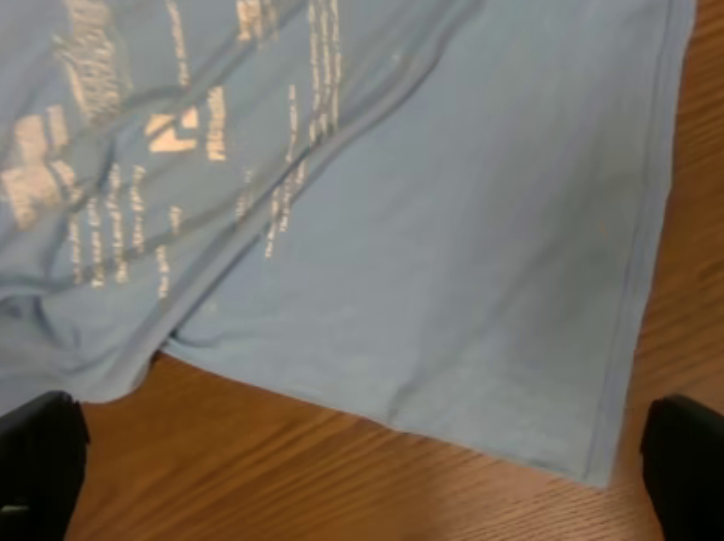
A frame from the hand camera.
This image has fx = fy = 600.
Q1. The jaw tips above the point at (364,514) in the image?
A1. Yes.

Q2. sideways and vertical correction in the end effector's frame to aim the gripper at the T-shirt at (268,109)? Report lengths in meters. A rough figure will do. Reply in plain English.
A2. The sideways and vertical offset from the gripper's axis to the T-shirt at (268,109) is 0.07 m to the left and 0.04 m down.

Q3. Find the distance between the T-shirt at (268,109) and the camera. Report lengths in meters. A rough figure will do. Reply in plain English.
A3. From the lens, the T-shirt is about 0.43 m away.

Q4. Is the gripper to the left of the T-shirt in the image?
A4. no

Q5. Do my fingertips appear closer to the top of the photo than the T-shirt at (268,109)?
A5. No.

